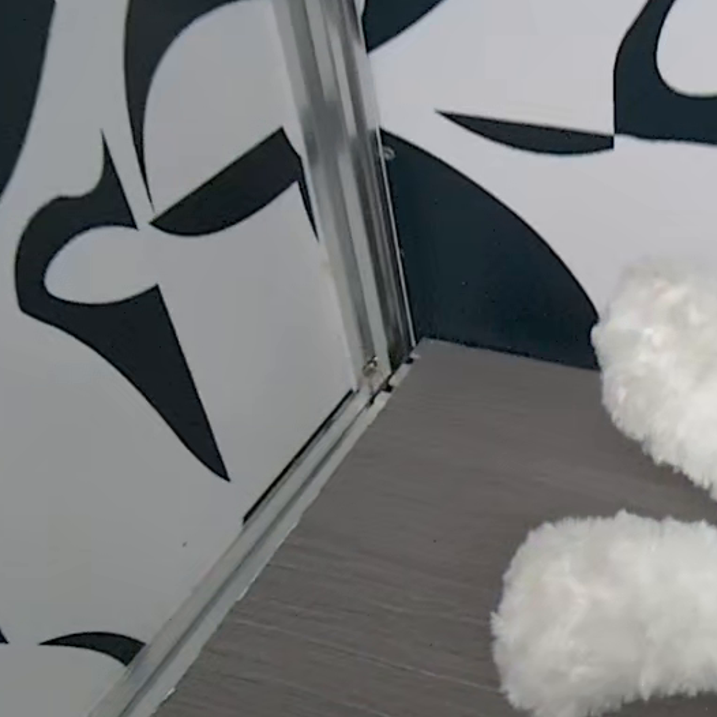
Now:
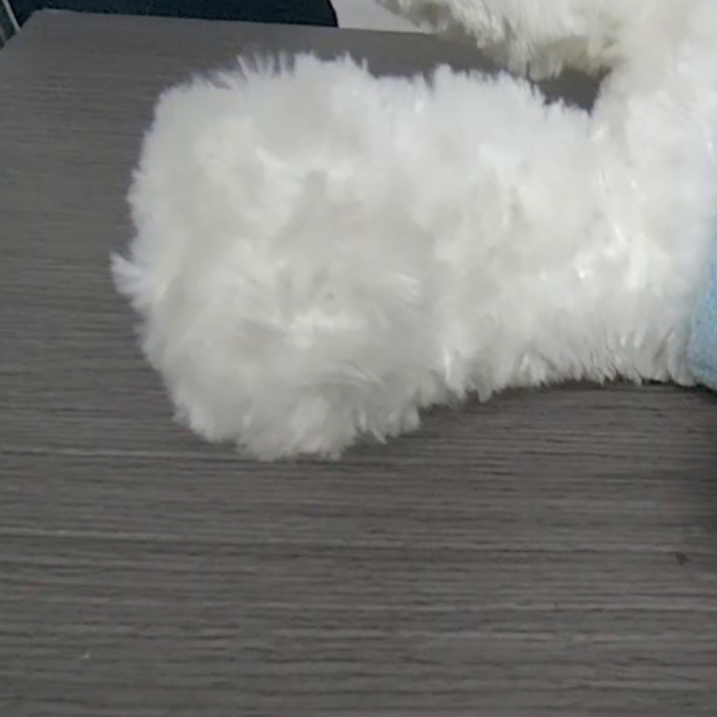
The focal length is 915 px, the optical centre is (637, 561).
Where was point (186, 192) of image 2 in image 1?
[533, 597]
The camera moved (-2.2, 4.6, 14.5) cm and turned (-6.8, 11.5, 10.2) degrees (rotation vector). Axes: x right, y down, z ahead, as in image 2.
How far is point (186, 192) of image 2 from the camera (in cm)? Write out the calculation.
In image 1: (533, 597)
Lens distortion: small, but non-square pixels can throw off triangulation
Depth by eye ≈ 14.7 cm
